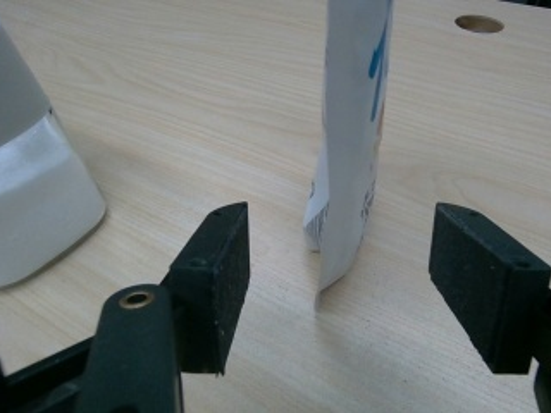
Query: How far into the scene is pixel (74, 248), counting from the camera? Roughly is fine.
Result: about 8 inches
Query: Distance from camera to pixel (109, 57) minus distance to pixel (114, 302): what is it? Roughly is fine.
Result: about 11 inches
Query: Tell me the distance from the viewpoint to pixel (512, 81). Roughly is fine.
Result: about 12 inches
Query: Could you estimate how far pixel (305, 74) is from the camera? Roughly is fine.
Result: about 12 inches
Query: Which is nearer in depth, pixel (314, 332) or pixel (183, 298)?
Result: pixel (183, 298)
